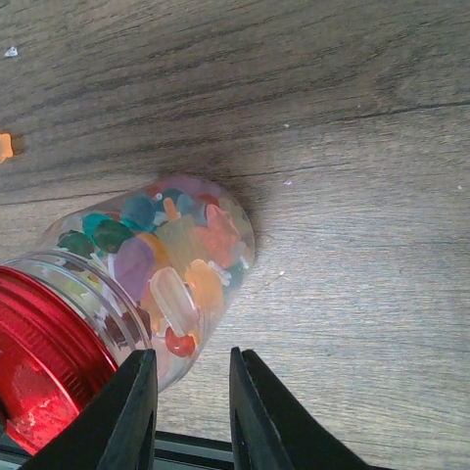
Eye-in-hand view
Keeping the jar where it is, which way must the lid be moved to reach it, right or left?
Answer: right
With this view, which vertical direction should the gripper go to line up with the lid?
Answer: up
